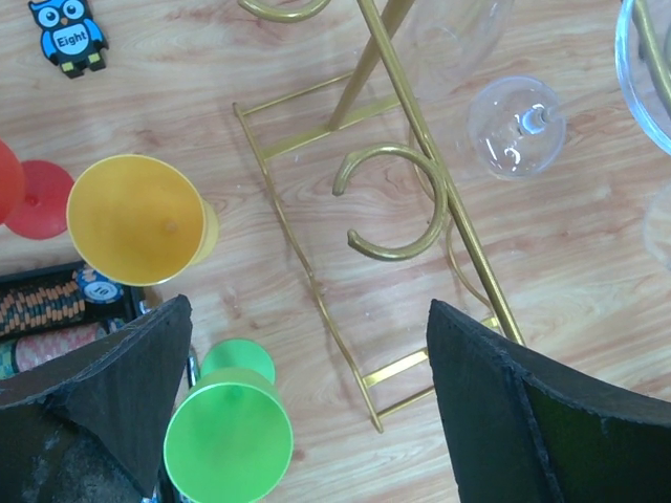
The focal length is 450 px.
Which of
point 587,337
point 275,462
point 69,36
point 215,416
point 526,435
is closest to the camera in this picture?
point 526,435

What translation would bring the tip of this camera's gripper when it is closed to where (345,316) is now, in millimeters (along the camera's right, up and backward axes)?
(19, -49, -319)

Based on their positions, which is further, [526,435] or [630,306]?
[630,306]

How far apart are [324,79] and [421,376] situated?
325mm

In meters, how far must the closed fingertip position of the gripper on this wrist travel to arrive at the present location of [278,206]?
0.309

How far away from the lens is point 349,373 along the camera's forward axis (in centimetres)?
47.0

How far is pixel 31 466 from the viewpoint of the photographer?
62 mm

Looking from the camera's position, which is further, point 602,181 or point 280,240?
point 602,181

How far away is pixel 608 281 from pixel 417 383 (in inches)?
9.67

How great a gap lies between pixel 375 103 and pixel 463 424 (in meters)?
0.402

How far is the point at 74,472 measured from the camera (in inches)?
2.88

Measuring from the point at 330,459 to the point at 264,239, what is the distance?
0.238 m

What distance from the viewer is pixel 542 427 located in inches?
3.09

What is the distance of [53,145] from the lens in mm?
416

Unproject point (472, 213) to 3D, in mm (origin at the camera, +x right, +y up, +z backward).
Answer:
(145, 41, -491)

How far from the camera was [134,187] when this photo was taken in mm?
324

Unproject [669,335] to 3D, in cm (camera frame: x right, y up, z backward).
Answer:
(38.2, -9.7, -53.5)

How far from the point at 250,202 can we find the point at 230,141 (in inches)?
2.48

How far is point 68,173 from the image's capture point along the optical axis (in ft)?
1.373

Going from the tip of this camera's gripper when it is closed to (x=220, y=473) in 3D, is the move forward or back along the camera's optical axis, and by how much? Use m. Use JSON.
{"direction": "forward", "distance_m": 0.161}

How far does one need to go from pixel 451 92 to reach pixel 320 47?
14.5 cm

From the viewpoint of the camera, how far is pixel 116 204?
0.324 metres

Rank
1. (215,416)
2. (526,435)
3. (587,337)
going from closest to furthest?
1. (526,435)
2. (215,416)
3. (587,337)

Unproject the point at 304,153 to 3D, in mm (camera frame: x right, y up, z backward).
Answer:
(-32, 99, -459)

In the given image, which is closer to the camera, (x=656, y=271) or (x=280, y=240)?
(x=280, y=240)

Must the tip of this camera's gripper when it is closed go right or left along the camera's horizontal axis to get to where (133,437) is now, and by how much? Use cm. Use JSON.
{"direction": "left", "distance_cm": 3.6}

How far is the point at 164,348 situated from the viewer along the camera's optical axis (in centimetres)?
11.9
